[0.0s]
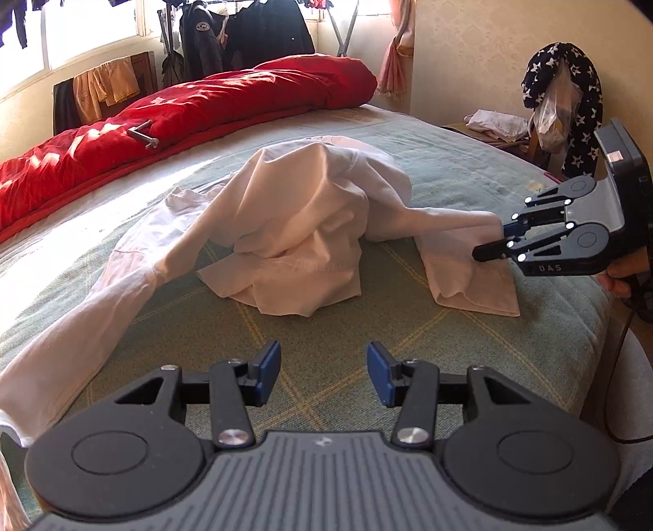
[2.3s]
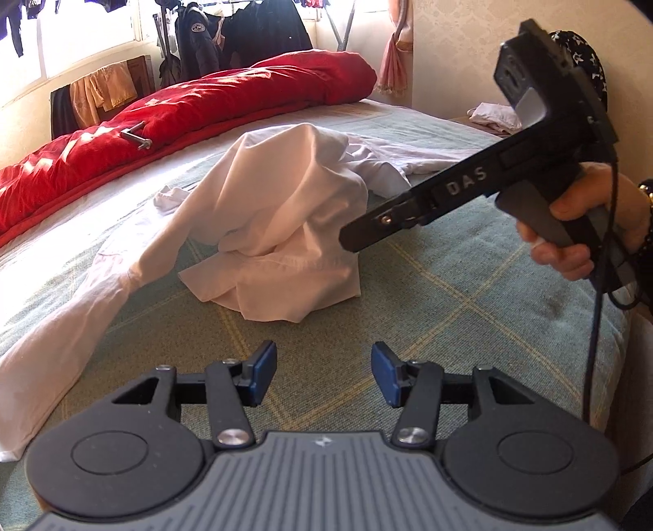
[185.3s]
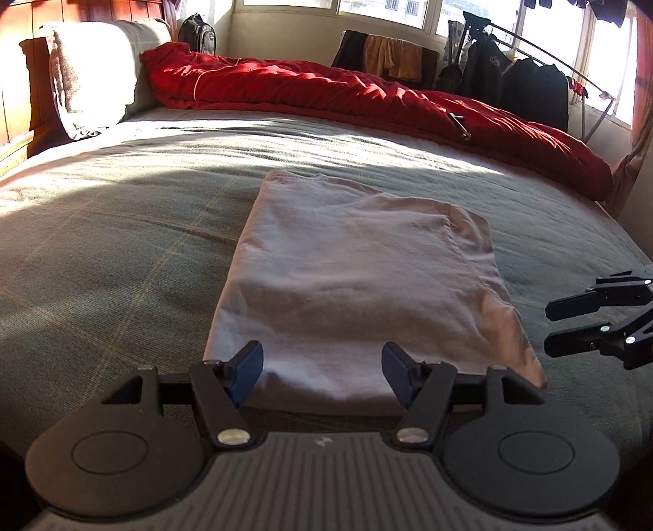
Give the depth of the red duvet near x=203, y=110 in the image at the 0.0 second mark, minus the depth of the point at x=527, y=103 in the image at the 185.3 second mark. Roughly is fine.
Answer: -80 centimetres
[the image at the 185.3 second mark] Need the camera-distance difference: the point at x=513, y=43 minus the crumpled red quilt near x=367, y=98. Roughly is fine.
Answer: 85 centimetres
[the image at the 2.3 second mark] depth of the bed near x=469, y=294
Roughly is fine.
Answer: 22 centimetres
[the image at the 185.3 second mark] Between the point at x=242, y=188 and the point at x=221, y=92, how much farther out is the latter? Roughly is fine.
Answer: 35 centimetres
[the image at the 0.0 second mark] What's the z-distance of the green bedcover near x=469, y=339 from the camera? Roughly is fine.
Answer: 22 centimetres
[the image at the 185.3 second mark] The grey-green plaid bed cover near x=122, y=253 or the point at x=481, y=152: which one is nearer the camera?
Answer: the grey-green plaid bed cover near x=122, y=253
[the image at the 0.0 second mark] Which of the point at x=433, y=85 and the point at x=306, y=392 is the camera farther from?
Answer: the point at x=433, y=85
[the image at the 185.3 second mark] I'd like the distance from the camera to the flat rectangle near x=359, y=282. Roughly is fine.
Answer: 21 centimetres
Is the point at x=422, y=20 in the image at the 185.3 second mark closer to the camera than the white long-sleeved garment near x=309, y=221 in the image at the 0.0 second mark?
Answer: no
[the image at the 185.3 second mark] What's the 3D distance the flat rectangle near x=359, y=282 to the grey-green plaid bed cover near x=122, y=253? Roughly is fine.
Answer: 20 centimetres
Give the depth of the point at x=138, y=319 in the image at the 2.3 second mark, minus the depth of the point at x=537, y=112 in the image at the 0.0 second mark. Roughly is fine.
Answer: -59 centimetres
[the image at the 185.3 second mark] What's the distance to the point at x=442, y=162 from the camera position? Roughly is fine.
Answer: 61 centimetres
